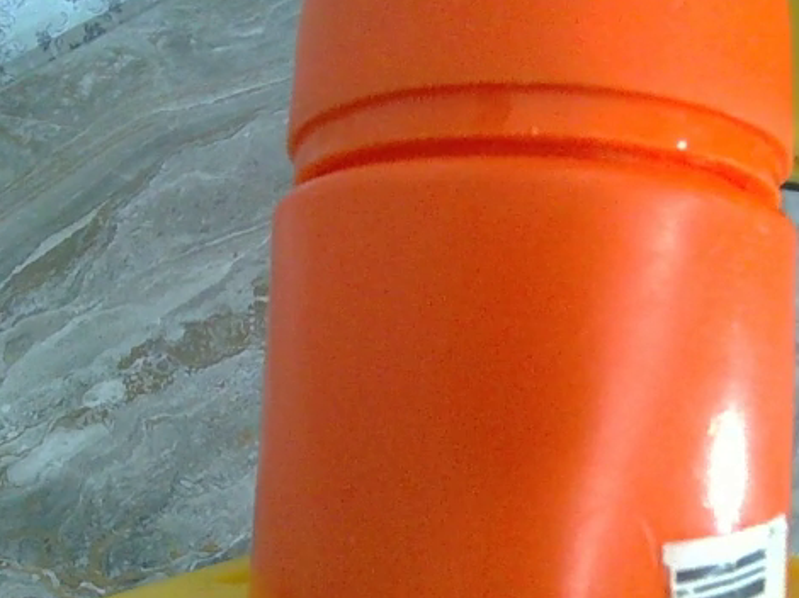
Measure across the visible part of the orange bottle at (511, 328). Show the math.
Actual span ~ 4.9 cm
Edges: (271, 323), (793, 335)
Apparent span = sqrt((793 - 271)**2 + (335 - 323)**2) = 522 px
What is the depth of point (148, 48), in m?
0.415
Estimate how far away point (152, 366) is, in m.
0.303
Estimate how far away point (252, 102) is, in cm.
40.3
